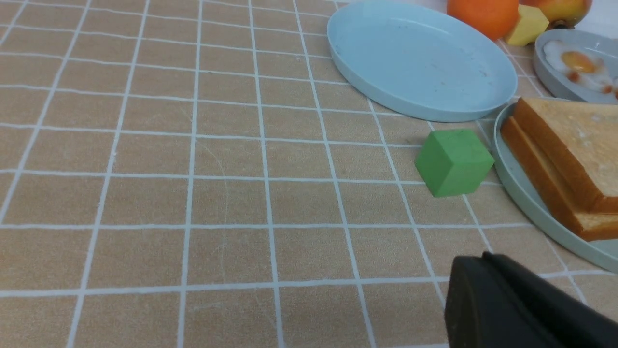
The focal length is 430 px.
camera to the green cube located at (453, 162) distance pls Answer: 28.4 cm
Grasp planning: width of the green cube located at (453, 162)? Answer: 4.7 cm
